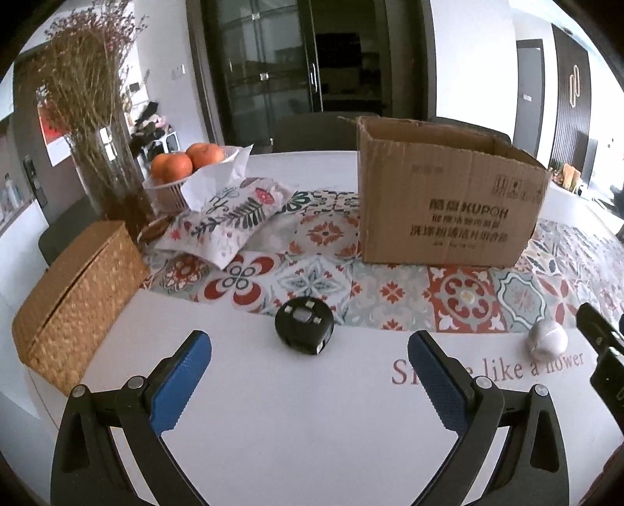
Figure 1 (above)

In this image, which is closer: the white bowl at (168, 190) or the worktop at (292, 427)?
the worktop

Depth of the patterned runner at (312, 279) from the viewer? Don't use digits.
twenty-eight centimetres

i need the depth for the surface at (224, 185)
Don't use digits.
thirty-three centimetres

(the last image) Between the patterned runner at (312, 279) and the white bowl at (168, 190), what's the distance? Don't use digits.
thirty-seven centimetres

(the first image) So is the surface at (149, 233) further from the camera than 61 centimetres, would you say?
nope

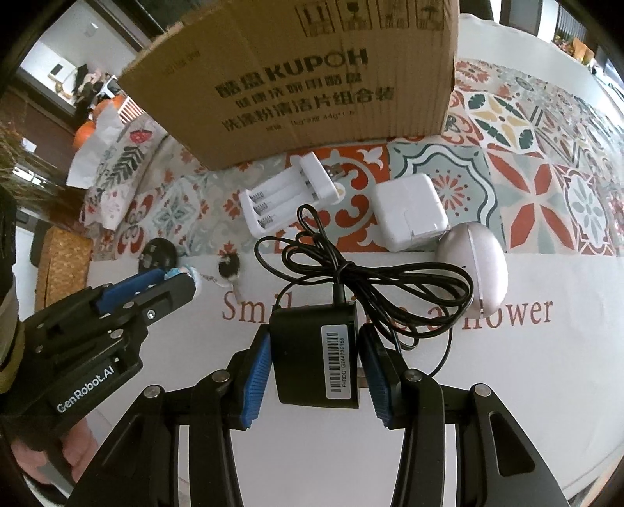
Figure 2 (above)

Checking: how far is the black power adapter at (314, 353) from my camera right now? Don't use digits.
ten centimetres

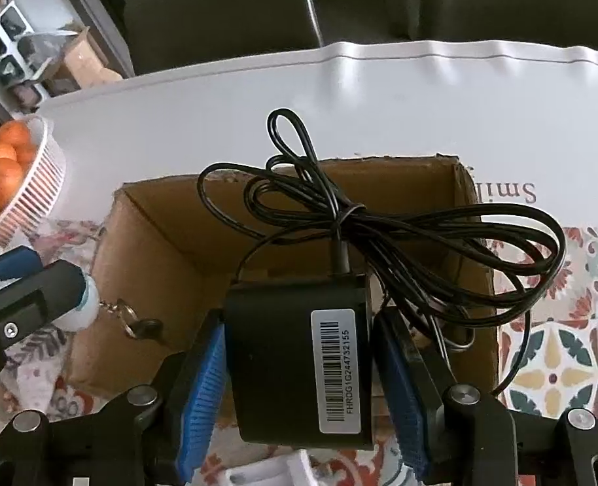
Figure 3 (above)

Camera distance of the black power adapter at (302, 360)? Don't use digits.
eleven centimetres

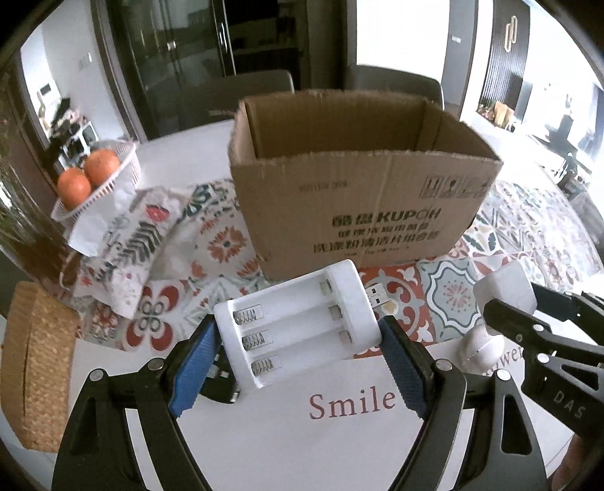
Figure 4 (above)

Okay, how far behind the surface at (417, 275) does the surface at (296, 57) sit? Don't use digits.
eighty-six centimetres

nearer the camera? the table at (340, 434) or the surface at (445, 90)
the table at (340, 434)

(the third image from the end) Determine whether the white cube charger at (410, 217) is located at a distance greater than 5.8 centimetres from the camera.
yep

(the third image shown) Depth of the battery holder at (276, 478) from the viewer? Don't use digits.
twenty-eight centimetres

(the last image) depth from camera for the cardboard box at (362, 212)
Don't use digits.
seventeen centimetres

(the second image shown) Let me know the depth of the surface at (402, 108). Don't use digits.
fourteen centimetres

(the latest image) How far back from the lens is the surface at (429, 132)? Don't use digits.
twenty-three centimetres

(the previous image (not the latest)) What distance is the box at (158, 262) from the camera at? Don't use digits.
thirty-one centimetres

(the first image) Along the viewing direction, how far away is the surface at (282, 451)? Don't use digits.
fourteen centimetres

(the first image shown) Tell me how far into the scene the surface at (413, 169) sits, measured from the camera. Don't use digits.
nineteen centimetres

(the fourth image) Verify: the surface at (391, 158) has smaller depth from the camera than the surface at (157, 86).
yep

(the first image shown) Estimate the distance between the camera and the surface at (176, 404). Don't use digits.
seven centimetres

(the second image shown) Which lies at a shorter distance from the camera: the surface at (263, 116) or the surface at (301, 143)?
the surface at (263, 116)

